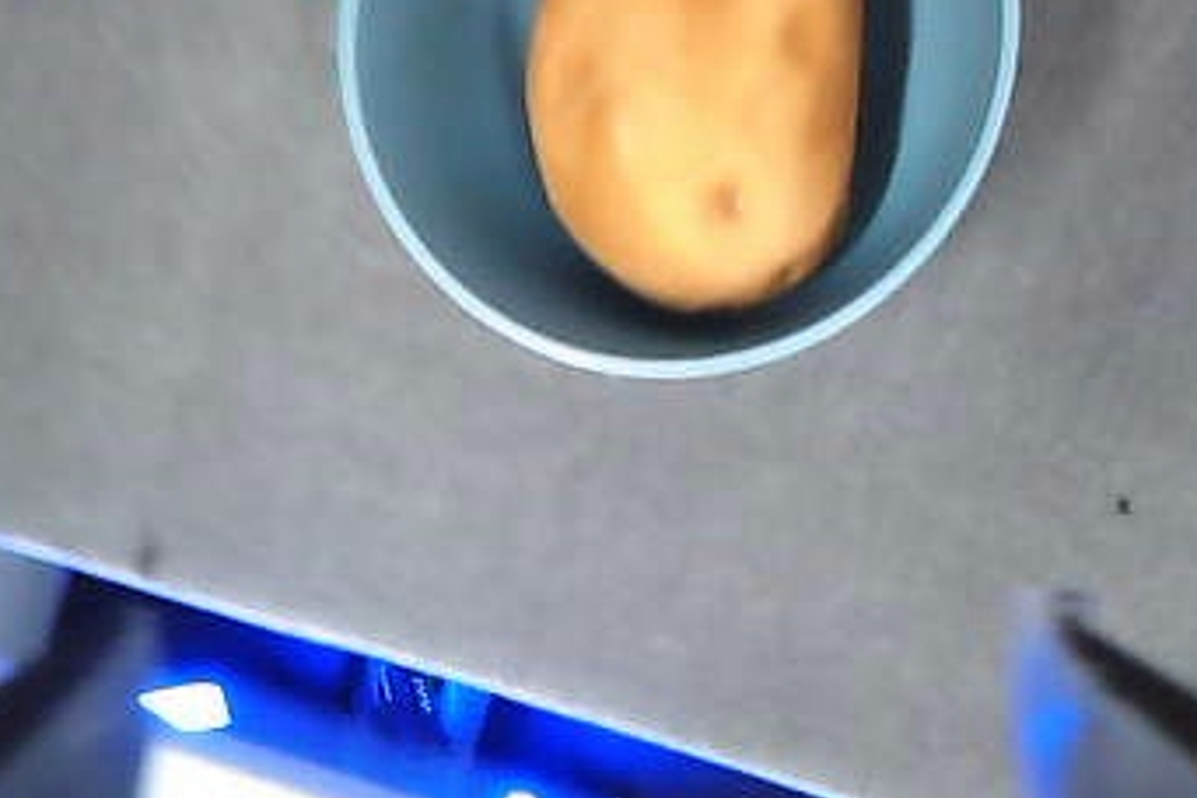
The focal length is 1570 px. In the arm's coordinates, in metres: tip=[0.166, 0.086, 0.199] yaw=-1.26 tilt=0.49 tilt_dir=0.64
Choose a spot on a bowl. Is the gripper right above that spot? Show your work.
Bowl: at (418, 36)
Where the gripper would land: (753, 558)
Offset right in the picture: about -0.062 m
Offset up in the picture: about 0.101 m
Picture right, in the arm's axes = (cos(yaw), sin(yaw)) = (cos(-1.26), sin(-1.26)) = (0.306, -0.952)
Picture up, in the arm's axes = (-sin(yaw), cos(yaw)) = (0.952, 0.306)
Move = offset right * picture right + offset up * picture up = -0.062 * (0.306, -0.952) + 0.101 * (0.952, 0.306) = (0.077, 0.090) m
Goal = tip + move = (0.166, 0.086) + (0.077, 0.090) = (0.243, 0.176) m
Length of the move = sqrt(0.077^2 + 0.090^2) = 0.118 m
Lined up (within 0.02 m)? 0.118 >= 0.02, so no
